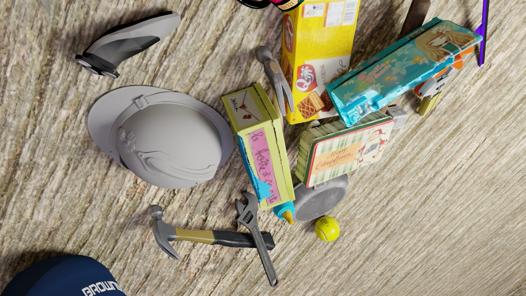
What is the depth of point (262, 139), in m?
0.677
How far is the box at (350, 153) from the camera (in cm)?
74.8
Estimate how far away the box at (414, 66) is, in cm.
63.6
